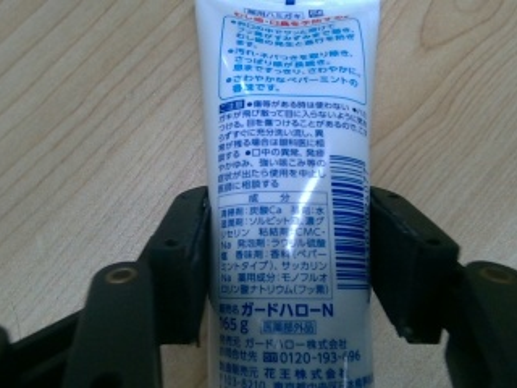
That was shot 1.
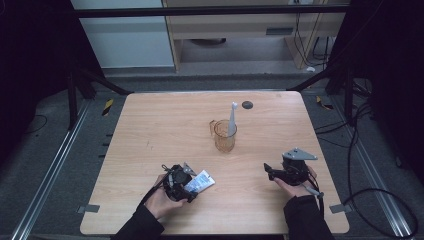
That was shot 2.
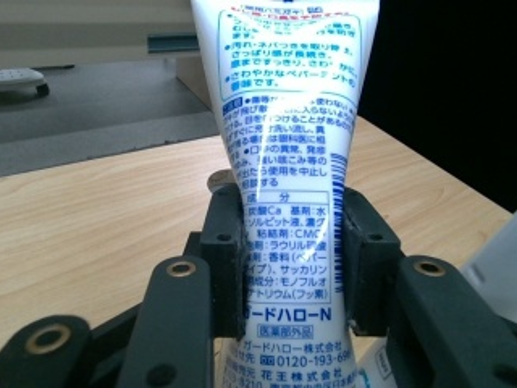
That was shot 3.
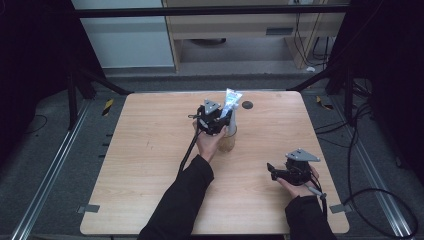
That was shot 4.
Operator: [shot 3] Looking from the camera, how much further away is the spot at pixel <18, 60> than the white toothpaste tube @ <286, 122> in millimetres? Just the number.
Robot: 891
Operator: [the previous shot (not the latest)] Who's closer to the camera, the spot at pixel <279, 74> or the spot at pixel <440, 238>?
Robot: spot at pixel <279, 74>
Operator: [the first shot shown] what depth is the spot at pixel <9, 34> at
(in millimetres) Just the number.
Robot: 113
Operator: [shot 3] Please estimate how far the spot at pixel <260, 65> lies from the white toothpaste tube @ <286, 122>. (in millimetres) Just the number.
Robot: 17
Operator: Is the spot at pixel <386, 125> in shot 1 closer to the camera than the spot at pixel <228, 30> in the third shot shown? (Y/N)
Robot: N
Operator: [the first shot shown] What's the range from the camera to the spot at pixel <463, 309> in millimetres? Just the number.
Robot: 64
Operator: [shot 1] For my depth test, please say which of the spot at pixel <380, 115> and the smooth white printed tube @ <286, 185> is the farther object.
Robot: spot at pixel <380, 115>
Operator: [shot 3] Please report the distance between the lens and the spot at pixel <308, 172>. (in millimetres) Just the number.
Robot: 90
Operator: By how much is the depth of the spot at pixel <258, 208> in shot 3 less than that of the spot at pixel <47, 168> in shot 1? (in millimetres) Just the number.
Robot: 20
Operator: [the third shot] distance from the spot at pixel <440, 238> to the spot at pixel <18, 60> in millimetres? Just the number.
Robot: 1166
